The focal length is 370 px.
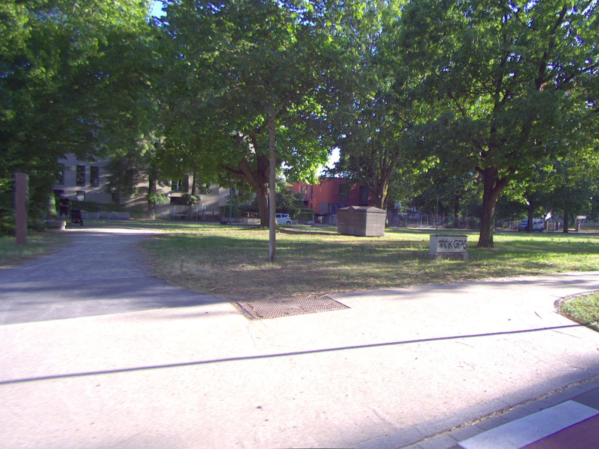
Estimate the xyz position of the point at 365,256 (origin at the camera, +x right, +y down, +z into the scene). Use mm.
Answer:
(1883, 883, 10319)

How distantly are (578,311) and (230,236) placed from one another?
38.2ft

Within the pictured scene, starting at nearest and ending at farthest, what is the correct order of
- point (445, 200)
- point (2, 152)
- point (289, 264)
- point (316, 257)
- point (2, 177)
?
point (289, 264) → point (316, 257) → point (2, 152) → point (2, 177) → point (445, 200)

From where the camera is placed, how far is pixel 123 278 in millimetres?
6644

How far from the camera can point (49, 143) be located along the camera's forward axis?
15161mm

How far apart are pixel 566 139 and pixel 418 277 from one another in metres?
7.67

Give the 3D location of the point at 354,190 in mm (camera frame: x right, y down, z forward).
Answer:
(10762, -6350, 71290)

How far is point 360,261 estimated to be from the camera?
9.36 metres

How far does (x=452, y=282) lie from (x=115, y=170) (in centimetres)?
4295

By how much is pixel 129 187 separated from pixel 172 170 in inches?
1048

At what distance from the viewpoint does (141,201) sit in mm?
47806

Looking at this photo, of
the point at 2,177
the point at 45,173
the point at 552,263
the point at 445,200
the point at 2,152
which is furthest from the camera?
the point at 445,200

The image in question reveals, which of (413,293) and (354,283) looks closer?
(413,293)

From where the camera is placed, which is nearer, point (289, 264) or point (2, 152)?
point (289, 264)

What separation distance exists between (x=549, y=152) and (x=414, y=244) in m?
5.69

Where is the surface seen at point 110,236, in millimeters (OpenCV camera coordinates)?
(-6241, 388, 12614)

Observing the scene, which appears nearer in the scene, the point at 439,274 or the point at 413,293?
the point at 413,293

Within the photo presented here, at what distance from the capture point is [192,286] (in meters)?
6.37

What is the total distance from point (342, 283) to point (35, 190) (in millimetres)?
15363

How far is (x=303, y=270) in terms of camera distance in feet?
25.5

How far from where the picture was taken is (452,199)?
64.5 meters

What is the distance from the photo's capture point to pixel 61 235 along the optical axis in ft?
38.7

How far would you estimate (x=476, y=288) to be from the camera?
7008 mm
